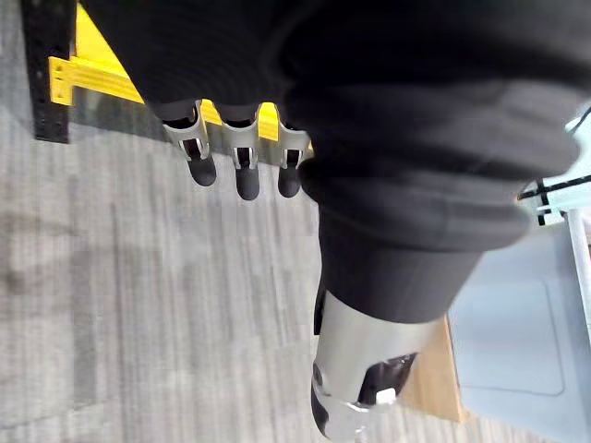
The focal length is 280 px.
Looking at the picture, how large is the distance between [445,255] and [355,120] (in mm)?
32

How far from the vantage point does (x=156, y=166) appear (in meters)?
0.576

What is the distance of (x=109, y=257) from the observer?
0.503 m

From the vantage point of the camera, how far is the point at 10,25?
47.3cm

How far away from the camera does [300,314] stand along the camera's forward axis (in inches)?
28.31

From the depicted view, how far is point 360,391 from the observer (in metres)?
0.077

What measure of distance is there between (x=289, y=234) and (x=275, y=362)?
311 mm

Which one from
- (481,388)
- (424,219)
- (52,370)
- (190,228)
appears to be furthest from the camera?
(481,388)

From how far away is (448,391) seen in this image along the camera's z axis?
917 mm

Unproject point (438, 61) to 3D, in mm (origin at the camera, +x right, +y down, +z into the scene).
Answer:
(21, -26, 43)

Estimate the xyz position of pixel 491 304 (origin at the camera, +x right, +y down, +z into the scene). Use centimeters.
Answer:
(56.1, 21.4, 83.3)

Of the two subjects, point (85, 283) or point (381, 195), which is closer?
point (381, 195)

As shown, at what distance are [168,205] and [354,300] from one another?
58.9 cm

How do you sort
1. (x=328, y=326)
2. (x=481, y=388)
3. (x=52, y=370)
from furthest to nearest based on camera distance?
(x=481, y=388) > (x=52, y=370) > (x=328, y=326)

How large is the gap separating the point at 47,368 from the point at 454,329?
1028mm

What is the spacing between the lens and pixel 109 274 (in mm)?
498

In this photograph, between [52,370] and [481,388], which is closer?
[52,370]

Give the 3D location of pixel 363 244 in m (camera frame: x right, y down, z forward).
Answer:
(0.013, 0.003, 0.061)

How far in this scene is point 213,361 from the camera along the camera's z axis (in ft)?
1.875

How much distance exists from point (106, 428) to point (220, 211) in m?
0.431

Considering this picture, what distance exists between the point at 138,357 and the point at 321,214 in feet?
1.864

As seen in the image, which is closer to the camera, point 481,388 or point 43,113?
point 43,113

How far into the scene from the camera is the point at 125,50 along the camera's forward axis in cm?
7.1
